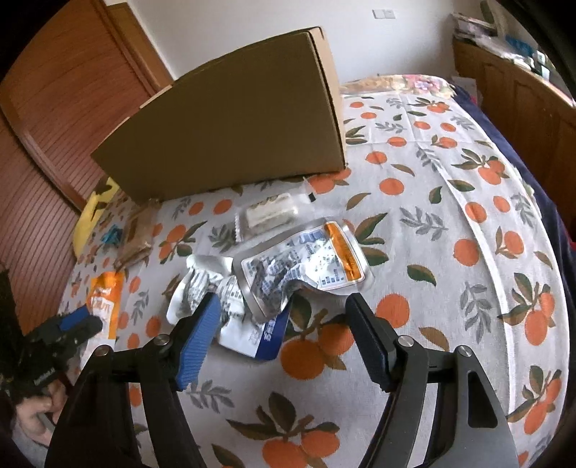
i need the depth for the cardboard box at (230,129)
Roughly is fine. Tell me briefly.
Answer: 7 inches from the camera.
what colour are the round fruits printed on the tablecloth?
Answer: orange
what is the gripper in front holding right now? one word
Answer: nothing
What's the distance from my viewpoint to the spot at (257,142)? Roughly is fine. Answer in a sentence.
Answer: The depth is 7 inches.
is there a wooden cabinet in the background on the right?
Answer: yes, there's a brown wooden cabinet on the right.
